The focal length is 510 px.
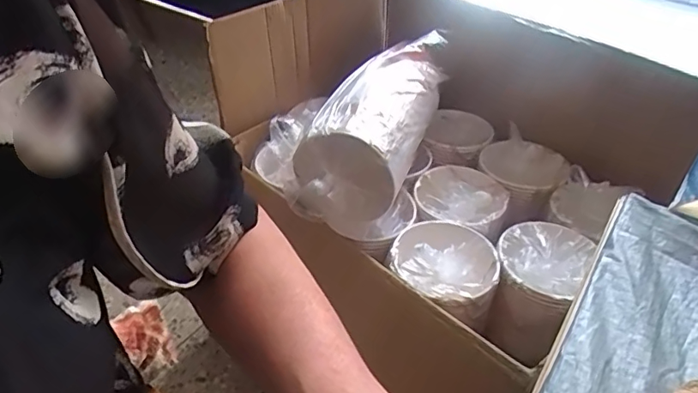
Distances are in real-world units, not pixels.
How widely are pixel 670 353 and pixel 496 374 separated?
9.39 inches

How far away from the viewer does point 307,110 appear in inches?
41.05

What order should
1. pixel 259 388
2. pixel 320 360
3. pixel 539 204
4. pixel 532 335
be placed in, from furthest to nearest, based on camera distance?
1. pixel 259 388
2. pixel 539 204
3. pixel 532 335
4. pixel 320 360

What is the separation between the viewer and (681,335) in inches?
17.73

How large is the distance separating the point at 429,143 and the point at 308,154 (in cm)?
32.4

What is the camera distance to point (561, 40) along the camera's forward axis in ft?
3.28

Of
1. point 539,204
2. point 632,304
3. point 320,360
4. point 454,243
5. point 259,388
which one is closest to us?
point 320,360

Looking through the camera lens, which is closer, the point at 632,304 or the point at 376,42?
the point at 632,304

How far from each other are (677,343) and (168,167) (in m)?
0.44

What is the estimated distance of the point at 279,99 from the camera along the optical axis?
1031mm

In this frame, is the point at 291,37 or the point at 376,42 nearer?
the point at 291,37

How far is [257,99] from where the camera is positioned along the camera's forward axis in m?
1.05

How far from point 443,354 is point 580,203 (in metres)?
0.41

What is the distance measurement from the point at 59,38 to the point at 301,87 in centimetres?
85.1

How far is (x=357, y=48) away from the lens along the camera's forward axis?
1180 mm

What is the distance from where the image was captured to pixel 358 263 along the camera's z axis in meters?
0.78

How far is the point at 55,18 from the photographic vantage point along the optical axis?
0.22 metres

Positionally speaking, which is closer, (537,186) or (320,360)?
(320,360)

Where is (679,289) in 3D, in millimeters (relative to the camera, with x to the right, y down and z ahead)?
(320, 90, 492)

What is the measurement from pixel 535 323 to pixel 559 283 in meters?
0.07

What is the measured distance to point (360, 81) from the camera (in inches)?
32.69

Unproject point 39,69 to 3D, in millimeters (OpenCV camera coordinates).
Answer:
(-127, -52, 209)

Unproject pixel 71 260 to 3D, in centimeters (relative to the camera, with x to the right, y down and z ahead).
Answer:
(-13.1, 3.0, 23.9)
